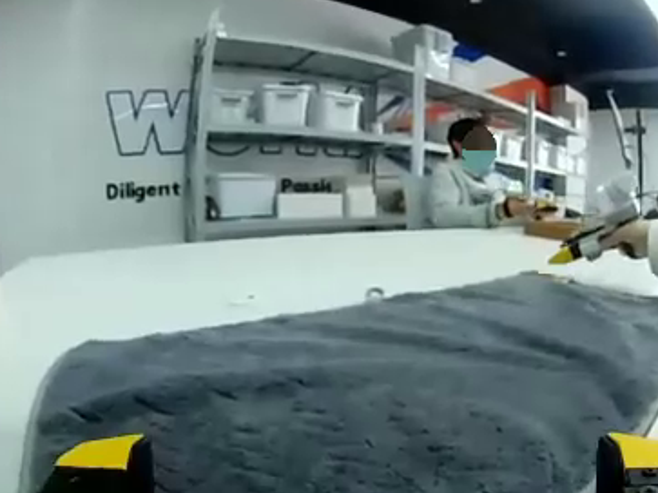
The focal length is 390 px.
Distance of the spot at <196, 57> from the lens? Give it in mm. 2419 millimetres
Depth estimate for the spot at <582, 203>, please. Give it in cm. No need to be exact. 432 centimetres
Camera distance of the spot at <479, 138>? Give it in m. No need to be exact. 1.88 metres
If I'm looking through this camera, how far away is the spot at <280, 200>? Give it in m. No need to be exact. 2.46 metres
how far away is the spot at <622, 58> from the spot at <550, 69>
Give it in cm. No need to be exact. 105 centimetres
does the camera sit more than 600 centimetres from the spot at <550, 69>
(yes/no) No
